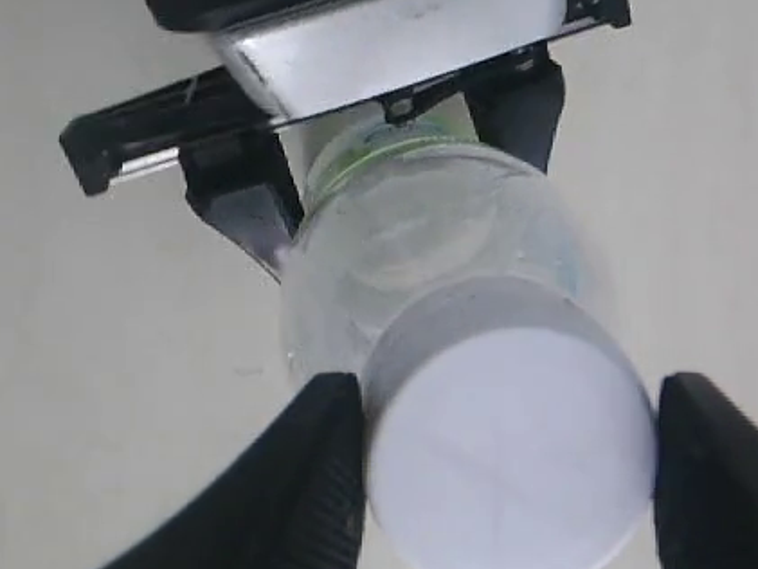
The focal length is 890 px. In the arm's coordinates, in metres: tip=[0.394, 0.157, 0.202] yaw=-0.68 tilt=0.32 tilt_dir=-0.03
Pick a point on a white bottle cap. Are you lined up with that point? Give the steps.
White bottle cap: pixel (505, 447)
Going straight down, the gripper lands at: (345, 185)
Error right in the image: about -0.008 m (measured parallel to the ground, though from here the point appears right of the landing spot)
Error up in the image: about 0.009 m (measured parallel to the ground, though from here the point appears below the landing spot)
Image right, in the arm's axes = (cos(yaw), sin(yaw)) = (cos(-0.68), sin(-0.68)) = (0.778, -0.629)
Image up, in the arm's axes = (-sin(yaw), cos(yaw)) = (0.629, 0.778)
Move = error right * image right + error up * image up = -0.008 * (0.778, -0.629) + 0.009 * (0.629, 0.778) = (-0.001, 0.012) m
New position = tip + move = (0.394, 0.157) + (-0.001, 0.012) = (0.393, 0.169) m
Distance to move = sqrt((-0.001)^2 + 0.012^2) = 0.012 m
Lined up (within 0.02 m)? 0.012 < 0.02, so yes
